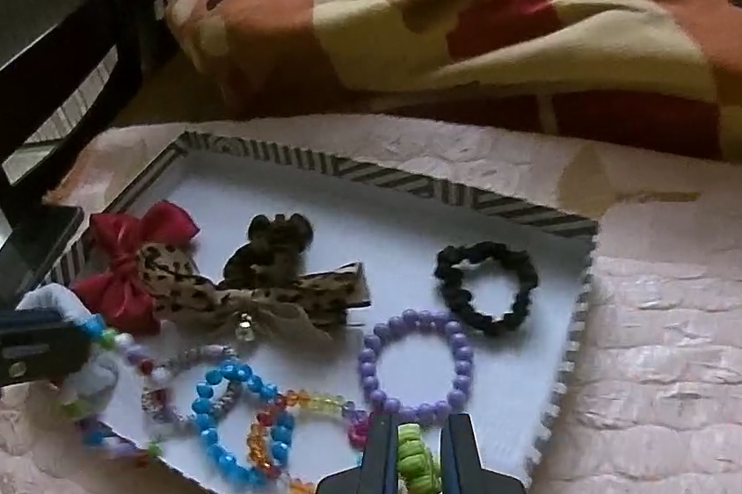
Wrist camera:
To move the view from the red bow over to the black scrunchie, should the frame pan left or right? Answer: Right.
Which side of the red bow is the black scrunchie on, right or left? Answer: Right.
